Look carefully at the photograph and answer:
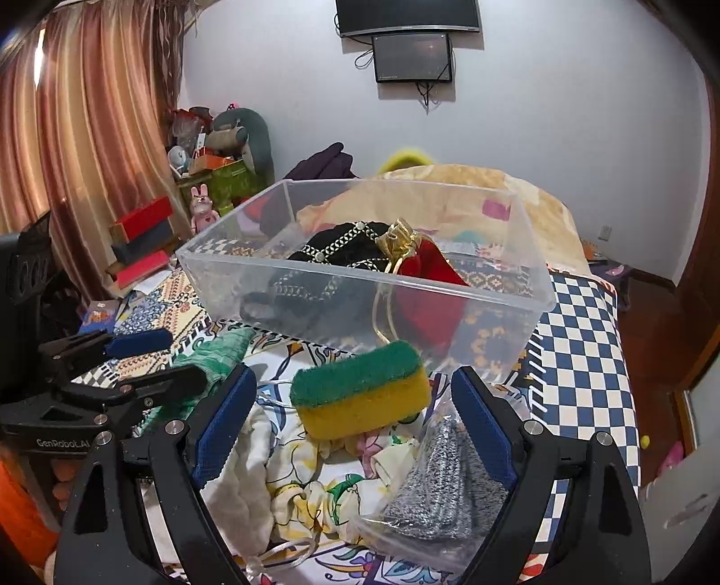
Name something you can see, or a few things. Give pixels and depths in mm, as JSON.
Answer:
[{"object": "sponge", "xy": [360, 389], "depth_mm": 114}]

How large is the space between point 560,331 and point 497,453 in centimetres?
16.9

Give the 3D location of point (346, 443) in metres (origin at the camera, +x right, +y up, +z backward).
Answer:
(-0.003, -0.074, -0.129)

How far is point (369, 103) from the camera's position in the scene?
1.262m

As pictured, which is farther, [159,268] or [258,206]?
[159,268]

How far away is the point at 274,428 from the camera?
0.154m

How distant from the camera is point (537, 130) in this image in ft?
3.322

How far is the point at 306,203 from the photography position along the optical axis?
0.303 meters

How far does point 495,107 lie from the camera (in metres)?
1.036

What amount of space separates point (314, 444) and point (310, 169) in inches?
36.99

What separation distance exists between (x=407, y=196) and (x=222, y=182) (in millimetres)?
1500

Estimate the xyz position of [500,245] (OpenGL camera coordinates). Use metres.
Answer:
(0.147, 0.053, -0.244)

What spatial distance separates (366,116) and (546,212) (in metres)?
1.155

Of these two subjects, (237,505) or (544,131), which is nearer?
(237,505)

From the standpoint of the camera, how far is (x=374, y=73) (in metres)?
1.136

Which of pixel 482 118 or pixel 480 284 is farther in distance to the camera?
pixel 482 118

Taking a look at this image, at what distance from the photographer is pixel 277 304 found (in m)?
0.186

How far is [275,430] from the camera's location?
15.2 cm
